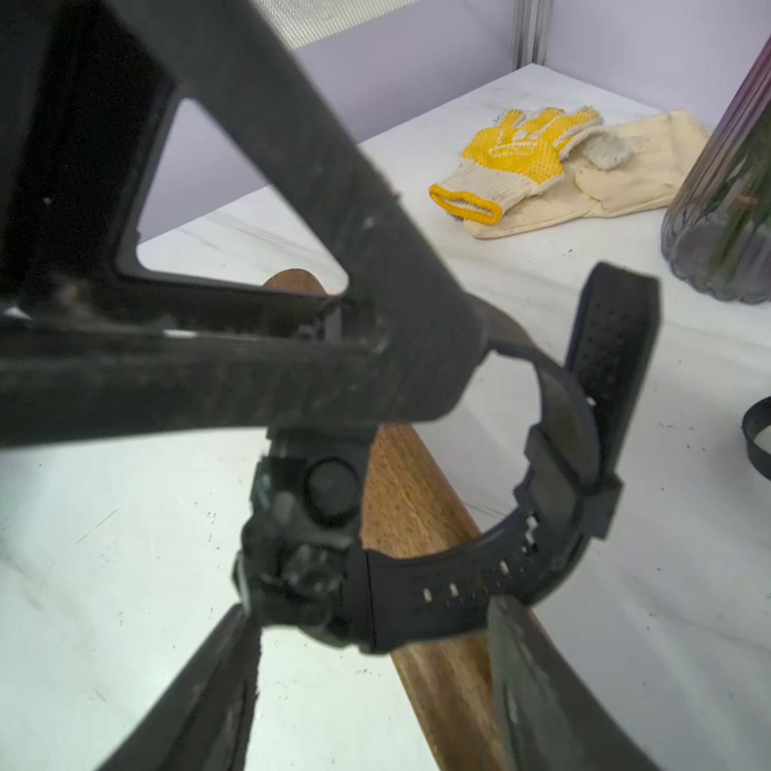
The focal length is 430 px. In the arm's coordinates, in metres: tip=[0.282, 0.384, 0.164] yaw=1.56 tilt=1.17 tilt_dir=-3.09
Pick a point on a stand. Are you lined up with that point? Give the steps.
Stand: at (399, 493)
Going straight down, the gripper lands at: (373, 628)
Error right in the picture ≈ 0.004 m
Error up in the picture ≈ 0.056 m
Picture right, in the arm's axes = (cos(yaw), sin(yaw)) = (cos(1.56), sin(1.56)) = (0.011, 1.000)
Picture up, in the arm's axes = (-sin(yaw), cos(yaw)) = (-1.000, 0.011)
Move = error right · picture right + error up · picture up = 0.004 · (0.011, 1.000) + 0.056 · (-1.000, 0.011) = (-0.056, 0.005) m
New position = tip + move = (0.282, 0.384) + (-0.056, 0.005) = (0.226, 0.389) m
Distance to move = √((-0.056)² + 0.005²) = 0.056 m
Lined up (within 0.02 m)? 0.056 ≥ 0.02, so no
